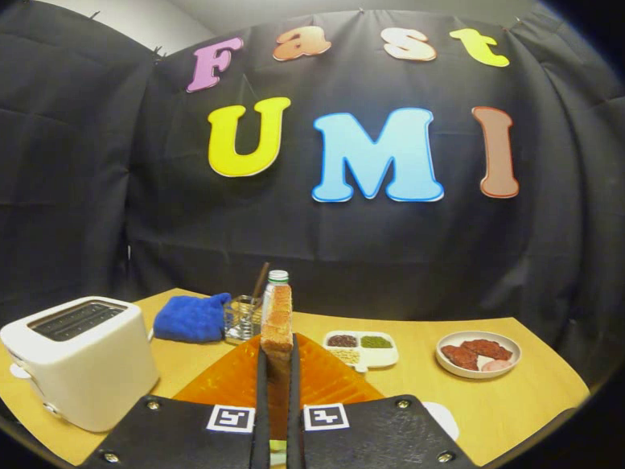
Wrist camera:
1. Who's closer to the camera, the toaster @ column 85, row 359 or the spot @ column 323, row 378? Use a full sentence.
Of the toaster @ column 85, row 359 and the spot @ column 323, row 378, the one in front from the camera's view is the spot @ column 323, row 378.
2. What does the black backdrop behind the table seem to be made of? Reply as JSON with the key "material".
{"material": "fabric"}
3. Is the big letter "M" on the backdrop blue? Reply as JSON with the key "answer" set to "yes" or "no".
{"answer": "yes"}
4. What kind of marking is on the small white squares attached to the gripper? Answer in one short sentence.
They have black-and-white square marker patterns, like fiducial tags.
